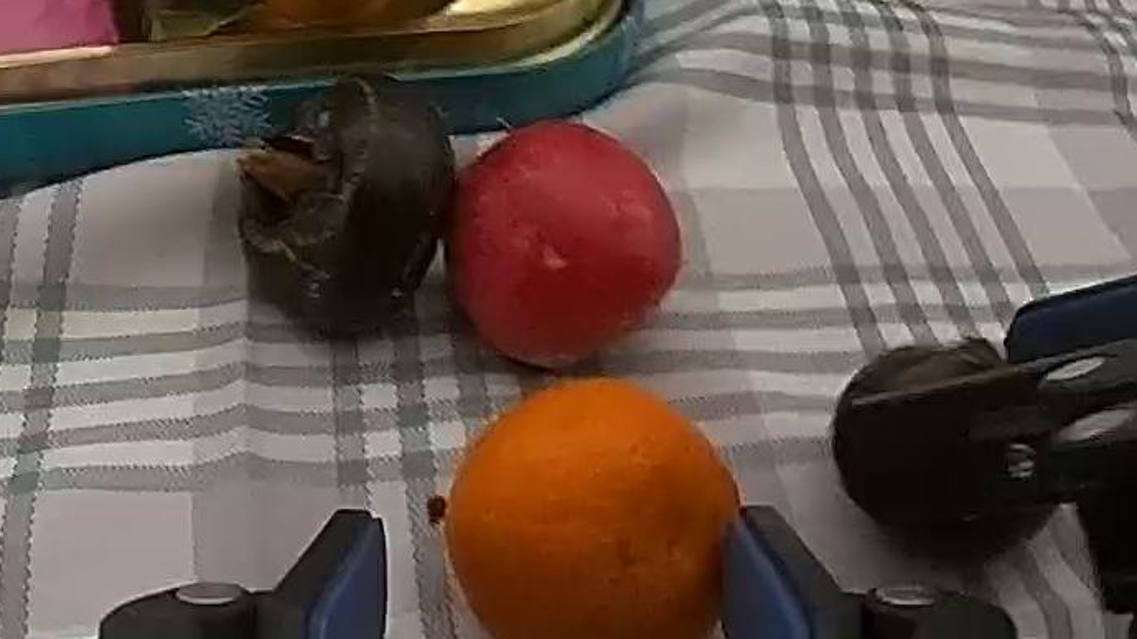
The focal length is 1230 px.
If paint floods the photo upward from the bottom, does the orange at [590, 526] stay clear of it longer than the red fruit at [562, 246]?
no

If the screen darkens row by row starting at the top, which of the red fruit at [562, 246] or the orange at [590, 526] goes dark first?
the red fruit

If the photo were rotated a quarter turn clockwise, would the tin tray at [10, 152] end up nearer the bottom or top?
top

